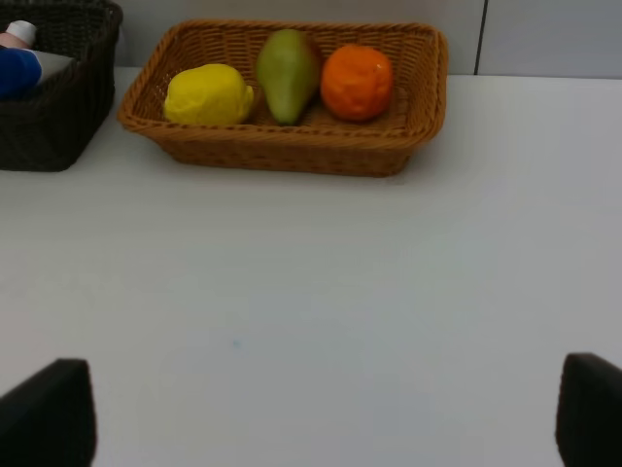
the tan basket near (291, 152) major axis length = 30.0 centimeters
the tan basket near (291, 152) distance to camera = 54.0 centimeters
